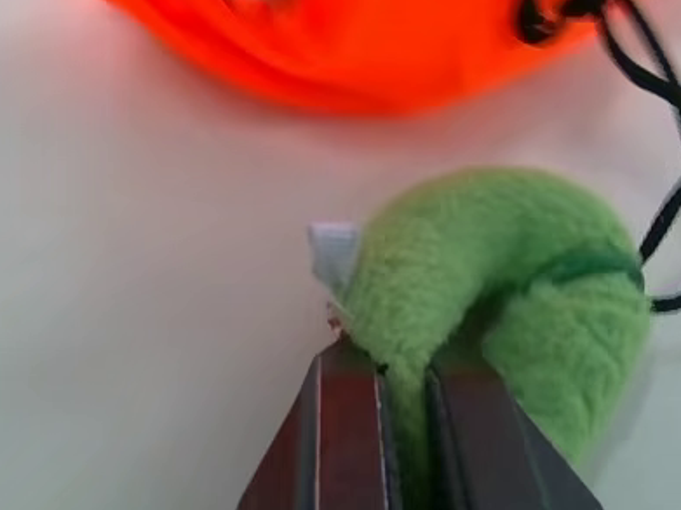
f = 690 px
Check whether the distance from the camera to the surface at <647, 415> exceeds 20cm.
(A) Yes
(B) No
B
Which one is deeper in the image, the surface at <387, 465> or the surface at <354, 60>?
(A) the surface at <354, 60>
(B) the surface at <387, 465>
A
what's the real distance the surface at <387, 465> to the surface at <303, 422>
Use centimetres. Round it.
1cm
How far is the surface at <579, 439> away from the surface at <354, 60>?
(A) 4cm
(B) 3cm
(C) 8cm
C
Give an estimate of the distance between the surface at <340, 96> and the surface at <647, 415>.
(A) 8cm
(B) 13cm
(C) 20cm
A
